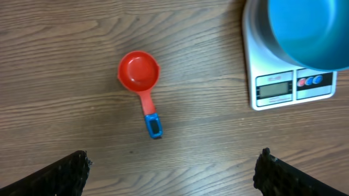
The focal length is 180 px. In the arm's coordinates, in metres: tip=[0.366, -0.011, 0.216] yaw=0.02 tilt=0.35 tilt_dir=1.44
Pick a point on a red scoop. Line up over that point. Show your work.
Red scoop: at (142, 86)
Spot straight below the gripper: (167, 103)
Error right in the picture ≈ -0.040 m
Error up in the picture ≈ 0.031 m
Picture right, in the arm's axes = (cos(yaw), sin(yaw)) = (cos(0.02), sin(0.02)) = (1.000, 0.020)
Picture up, in the arm's axes = (-sin(yaw), cos(yaw)) = (-0.020, 1.000)
Move = error right × picture right + error up × picture up = -0.040 × (1.000, 0.020) + 0.031 × (-0.020, 1.000) = (-0.041, 0.030) m
Target = tip + move = (0.366, -0.011) + (-0.041, 0.030) = (0.325, 0.019) m
Distance to move = √((-0.041)² + 0.030²) = 0.051 m
Lined up before moving (within 0.02 m)? 0.051 ≥ 0.02, so no
